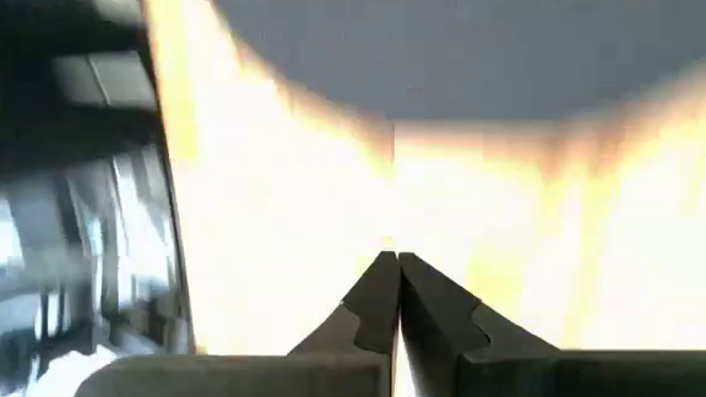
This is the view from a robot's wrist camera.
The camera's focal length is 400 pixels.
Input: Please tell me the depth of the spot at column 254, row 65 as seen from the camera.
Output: Approx. 26 centimetres.
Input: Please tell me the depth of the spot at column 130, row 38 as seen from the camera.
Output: Approx. 34 centimetres.
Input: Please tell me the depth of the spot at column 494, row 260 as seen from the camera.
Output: Approx. 20 centimetres.
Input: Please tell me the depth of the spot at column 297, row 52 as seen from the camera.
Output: Approx. 24 centimetres.
